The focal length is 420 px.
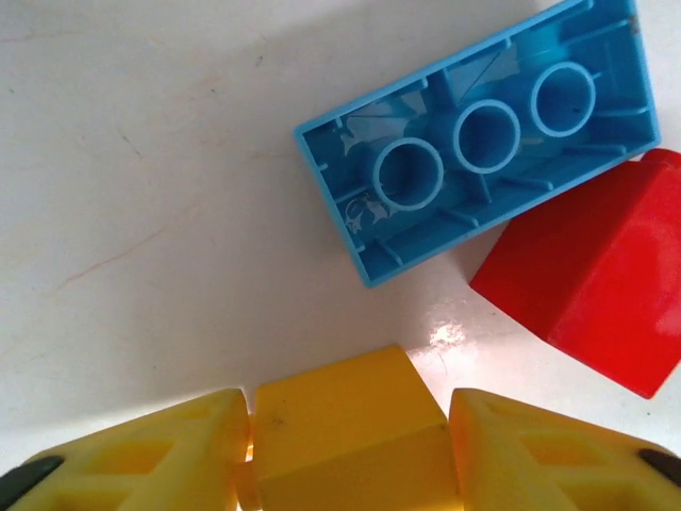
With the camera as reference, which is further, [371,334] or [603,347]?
[371,334]

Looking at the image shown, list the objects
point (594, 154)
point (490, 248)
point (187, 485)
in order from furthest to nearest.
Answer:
point (490, 248) → point (594, 154) → point (187, 485)

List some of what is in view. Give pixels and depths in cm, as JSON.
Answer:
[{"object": "blue lego", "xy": [479, 138], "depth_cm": 8.3}, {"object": "red lego", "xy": [597, 287], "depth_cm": 7.7}]

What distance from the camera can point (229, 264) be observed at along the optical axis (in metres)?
0.096

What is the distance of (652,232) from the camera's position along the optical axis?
7.6 centimetres

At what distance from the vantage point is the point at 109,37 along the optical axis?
0.264 ft

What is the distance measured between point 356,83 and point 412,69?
0.042 ft

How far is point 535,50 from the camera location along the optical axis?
88 millimetres

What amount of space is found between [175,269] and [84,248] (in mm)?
19

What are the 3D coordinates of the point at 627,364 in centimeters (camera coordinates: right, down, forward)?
(5.7, 2.2, 8.3)

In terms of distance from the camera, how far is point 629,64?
0.075 metres

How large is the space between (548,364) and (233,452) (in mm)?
88

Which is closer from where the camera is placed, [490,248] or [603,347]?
[603,347]

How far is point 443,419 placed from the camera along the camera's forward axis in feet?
0.260

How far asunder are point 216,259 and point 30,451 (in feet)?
0.215

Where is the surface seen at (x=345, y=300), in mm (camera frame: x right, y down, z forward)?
(1, 11, 103)

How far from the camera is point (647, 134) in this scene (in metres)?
0.079

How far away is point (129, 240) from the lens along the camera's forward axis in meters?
0.091
